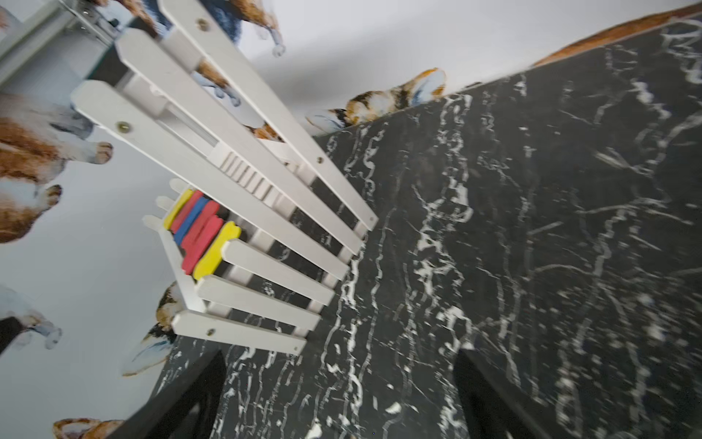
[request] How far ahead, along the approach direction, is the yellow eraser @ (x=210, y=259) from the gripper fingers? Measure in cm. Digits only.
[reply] 15.4
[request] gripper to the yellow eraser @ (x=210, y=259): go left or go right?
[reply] left
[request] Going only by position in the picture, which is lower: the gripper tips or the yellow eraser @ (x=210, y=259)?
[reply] the gripper tips
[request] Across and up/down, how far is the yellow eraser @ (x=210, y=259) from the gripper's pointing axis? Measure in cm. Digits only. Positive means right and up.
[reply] (-14.4, -6.1)
